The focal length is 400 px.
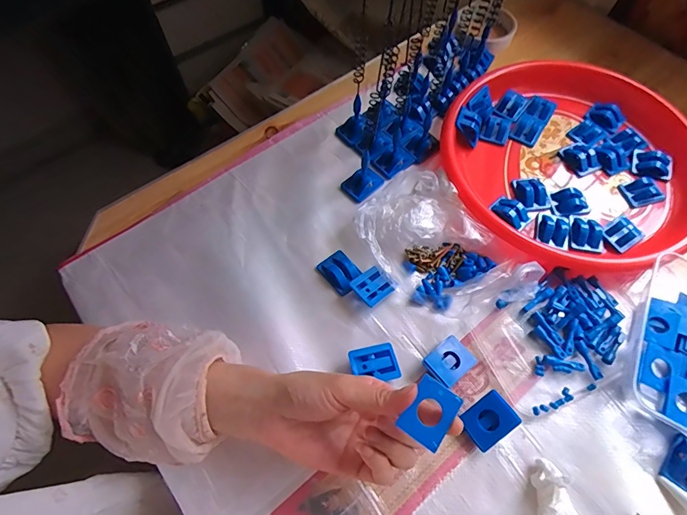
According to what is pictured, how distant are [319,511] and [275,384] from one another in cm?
11.8

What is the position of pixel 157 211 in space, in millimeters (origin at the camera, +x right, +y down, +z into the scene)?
(-218, -53, 467)

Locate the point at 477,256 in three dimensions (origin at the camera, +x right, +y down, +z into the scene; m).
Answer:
(0.144, -0.001, 0.428)

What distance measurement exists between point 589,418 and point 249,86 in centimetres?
117.9

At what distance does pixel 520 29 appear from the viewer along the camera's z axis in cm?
63.0

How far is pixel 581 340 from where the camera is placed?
0.39m

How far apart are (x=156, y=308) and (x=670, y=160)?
619 mm

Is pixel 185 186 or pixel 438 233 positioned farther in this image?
pixel 185 186

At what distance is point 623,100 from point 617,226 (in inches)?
7.83

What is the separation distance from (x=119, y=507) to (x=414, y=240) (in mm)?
371

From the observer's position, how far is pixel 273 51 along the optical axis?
1.19 meters

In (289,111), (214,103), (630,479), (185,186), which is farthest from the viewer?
(214,103)

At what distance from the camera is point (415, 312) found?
415 millimetres

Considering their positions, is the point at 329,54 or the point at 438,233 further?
the point at 329,54

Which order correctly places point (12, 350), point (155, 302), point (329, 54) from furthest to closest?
point (329, 54), point (155, 302), point (12, 350)

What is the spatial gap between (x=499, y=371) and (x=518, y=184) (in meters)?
0.22

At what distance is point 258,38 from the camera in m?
1.19

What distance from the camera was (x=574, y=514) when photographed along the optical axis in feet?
1.05

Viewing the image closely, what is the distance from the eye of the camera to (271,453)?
1.142ft

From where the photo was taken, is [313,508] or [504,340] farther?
[504,340]

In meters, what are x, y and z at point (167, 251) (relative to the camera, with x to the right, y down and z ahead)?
(-0.192, -0.006, 0.435)

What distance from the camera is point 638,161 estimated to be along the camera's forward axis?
0.49 meters

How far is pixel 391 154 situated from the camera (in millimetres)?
486
